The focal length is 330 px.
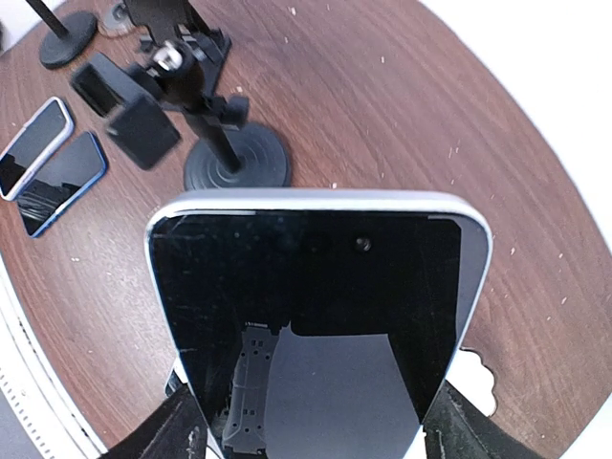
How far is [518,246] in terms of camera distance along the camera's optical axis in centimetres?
33.4

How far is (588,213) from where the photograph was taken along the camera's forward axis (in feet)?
1.135

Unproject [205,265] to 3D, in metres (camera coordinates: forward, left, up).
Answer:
(0.060, 0.020, -0.007)

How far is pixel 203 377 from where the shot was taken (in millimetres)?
73

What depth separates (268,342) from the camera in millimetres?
69

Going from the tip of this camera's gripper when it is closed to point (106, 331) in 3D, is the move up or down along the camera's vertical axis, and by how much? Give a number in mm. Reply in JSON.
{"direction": "down", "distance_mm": 62}

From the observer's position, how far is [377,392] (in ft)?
0.252

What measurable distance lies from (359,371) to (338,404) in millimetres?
14

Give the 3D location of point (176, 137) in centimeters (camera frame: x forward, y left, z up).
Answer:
(13.6, 6.1, 4.1)

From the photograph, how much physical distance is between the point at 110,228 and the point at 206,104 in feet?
0.759

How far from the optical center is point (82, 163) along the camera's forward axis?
324mm

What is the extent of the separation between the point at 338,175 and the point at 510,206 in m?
0.212

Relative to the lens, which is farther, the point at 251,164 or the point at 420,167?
the point at 420,167

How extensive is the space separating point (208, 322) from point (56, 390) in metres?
0.414

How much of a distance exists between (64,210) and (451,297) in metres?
0.420

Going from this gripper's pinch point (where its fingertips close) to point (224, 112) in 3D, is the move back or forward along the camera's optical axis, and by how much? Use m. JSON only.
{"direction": "forward", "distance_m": 0.092}

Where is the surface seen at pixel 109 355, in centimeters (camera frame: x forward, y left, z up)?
(29.8, 22.7, -14.4)

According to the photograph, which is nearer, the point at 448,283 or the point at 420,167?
the point at 448,283

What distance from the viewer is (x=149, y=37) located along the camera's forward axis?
10.43 inches

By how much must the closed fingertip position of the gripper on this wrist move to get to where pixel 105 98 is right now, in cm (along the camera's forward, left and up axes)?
(5.2, 11.4, 12.5)

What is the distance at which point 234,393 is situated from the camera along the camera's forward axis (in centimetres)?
7.6

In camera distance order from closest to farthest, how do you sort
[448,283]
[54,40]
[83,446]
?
1. [448,283]
2. [83,446]
3. [54,40]

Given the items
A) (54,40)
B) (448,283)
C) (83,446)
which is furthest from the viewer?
(54,40)

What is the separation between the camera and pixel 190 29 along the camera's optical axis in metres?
0.255

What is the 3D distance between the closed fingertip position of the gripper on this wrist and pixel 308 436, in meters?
0.012

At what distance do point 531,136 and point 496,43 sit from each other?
140 mm

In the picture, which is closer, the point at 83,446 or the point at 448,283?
the point at 448,283
